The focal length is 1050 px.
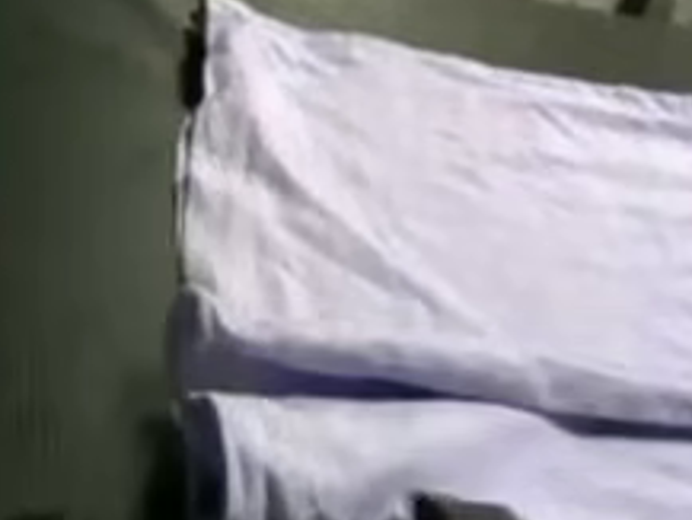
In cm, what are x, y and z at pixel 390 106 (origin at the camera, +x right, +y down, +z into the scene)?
(1.7, -6.3, 43.8)

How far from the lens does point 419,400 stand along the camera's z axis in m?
0.286

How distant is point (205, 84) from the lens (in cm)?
41.0

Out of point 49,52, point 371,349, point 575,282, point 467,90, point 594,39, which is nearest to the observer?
point 371,349

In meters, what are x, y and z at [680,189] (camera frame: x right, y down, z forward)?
(0.132, -0.028, 0.439)

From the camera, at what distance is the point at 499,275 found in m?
0.350

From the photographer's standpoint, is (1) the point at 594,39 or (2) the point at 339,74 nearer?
(2) the point at 339,74

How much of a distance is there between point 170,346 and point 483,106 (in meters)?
0.223

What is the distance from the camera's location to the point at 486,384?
0.294m

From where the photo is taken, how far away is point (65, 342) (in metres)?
0.275

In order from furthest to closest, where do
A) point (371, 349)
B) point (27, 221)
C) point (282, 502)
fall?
point (27, 221) → point (371, 349) → point (282, 502)

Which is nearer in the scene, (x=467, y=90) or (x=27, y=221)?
(x=27, y=221)

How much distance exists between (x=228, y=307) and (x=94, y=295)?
0.132 feet

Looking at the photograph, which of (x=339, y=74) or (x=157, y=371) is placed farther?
(x=339, y=74)

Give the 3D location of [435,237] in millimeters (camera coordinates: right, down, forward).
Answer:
(29, -7, 360)

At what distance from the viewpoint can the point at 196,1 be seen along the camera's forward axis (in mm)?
488

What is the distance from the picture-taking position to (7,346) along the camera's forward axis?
0.268 m

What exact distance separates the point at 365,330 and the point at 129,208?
0.092m

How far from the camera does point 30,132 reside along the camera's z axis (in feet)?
1.179

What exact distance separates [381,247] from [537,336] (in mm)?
57

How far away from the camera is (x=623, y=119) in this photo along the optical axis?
481 millimetres

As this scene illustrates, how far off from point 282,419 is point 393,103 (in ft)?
0.678

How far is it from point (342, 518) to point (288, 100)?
0.661 feet
